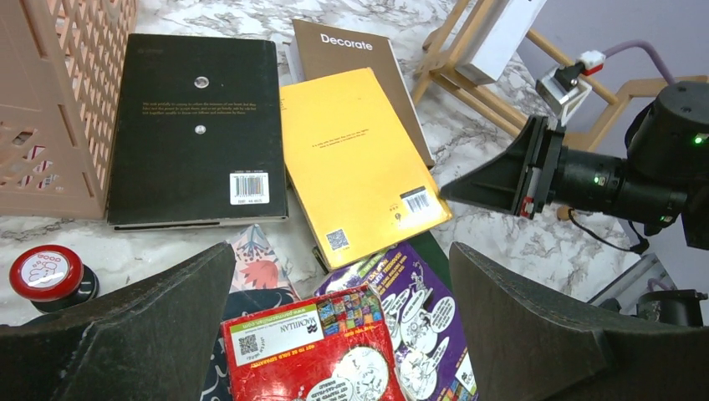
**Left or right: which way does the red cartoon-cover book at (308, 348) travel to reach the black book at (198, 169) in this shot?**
left

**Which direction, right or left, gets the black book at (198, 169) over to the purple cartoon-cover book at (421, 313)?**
right

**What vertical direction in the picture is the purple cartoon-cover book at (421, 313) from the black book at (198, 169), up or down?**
down

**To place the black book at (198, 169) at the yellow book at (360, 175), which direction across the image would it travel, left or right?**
right

